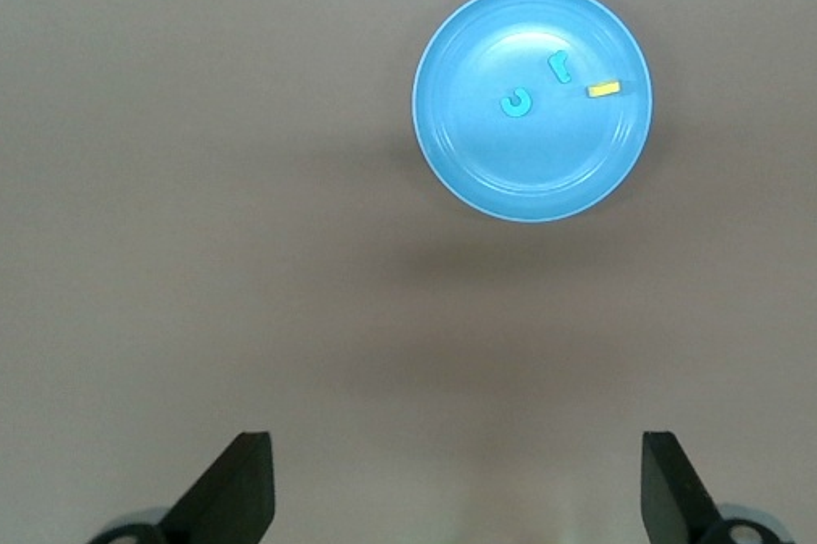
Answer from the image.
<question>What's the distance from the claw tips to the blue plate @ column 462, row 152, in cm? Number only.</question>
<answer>40.0</answer>
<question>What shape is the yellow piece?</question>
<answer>A small rectangle</answer>
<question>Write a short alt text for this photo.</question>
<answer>Blue plate holding three small pieces, seen between gripper fingers</answer>
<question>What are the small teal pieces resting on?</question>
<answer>The small teal pieces are on the blue plate.</answer>
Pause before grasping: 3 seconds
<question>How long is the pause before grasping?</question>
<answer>3 seconds</answer>
